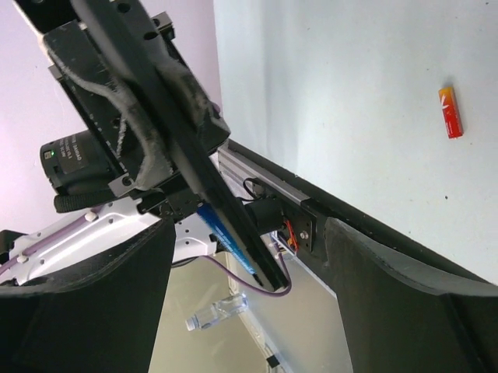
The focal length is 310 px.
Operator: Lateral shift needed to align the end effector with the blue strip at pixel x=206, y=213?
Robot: left 20 mm
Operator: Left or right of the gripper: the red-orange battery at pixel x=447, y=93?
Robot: right
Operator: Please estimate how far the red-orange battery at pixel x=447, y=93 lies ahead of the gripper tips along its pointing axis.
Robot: 139 mm
